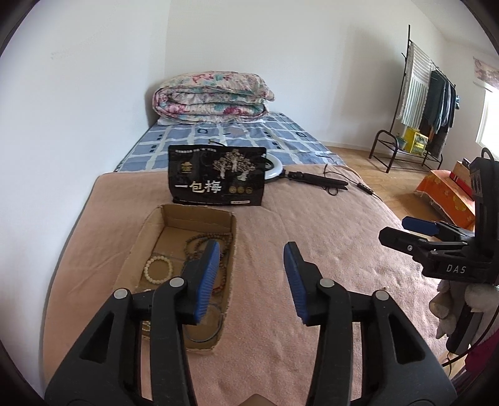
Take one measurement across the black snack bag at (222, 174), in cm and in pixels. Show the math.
True span ≈ 23.1 cm
Edges: (168, 173), (264, 176)
Span in pixels = √((264 - 168)² + (176 - 173)²) = 96 px
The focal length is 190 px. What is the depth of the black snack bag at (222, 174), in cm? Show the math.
Distance = focal length · true span / span in pixels = 190 · 23.1 / 96 = 45.7 cm
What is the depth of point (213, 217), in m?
0.38
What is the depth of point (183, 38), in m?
1.06
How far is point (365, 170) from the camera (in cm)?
158.3
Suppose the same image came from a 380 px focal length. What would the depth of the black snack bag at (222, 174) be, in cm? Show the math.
Distance = focal length · true span / span in pixels = 380 · 23.1 / 96 = 91.4 cm
